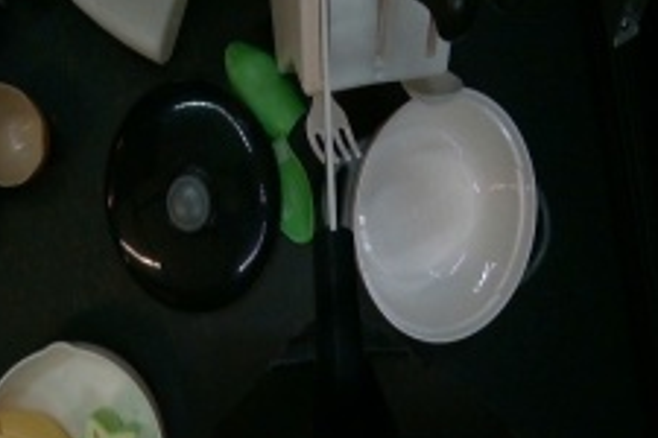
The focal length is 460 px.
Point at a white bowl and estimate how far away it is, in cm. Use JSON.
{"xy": [443, 208], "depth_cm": 32.2}
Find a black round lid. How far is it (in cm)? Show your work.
Location: (191, 188)
Endpoints: (106, 195), (279, 195)
Size in the image = 279 - 106 = 173 px
True size: about 10.9 cm
Depth = focal length * true size / size in the image = 460 * 10.9 / 173 = 29.0 cm
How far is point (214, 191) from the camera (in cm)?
28.7
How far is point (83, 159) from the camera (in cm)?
28.7
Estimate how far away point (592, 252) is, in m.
0.351
